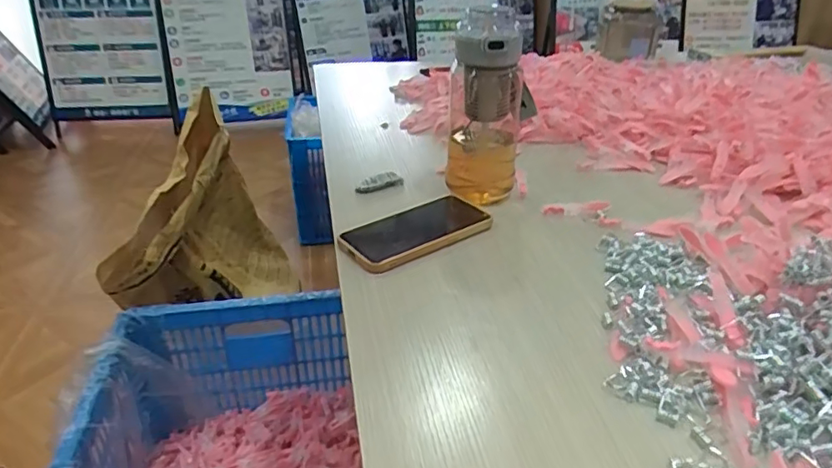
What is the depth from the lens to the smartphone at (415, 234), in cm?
60.3
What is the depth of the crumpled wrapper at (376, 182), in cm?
69.7
